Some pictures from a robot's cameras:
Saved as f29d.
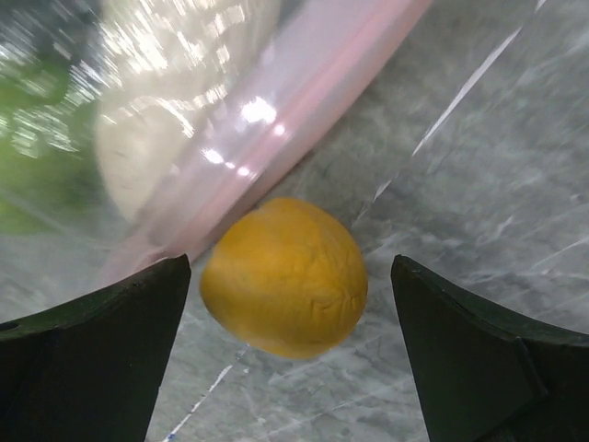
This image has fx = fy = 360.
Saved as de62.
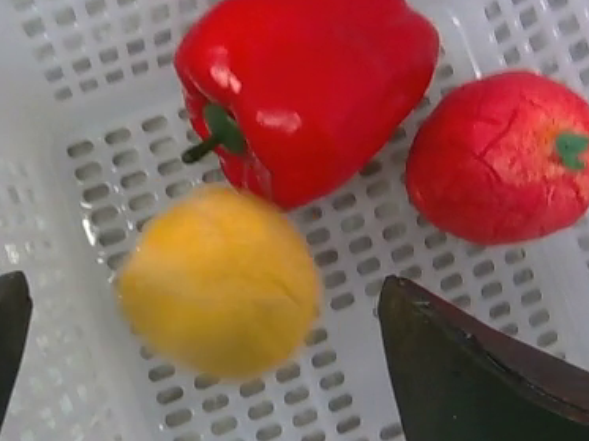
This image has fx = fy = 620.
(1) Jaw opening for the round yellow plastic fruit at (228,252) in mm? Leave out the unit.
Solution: 63
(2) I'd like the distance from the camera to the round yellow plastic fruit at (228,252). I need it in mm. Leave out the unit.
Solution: 191
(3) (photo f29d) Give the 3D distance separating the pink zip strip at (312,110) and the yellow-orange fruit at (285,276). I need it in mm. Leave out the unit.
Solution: 77
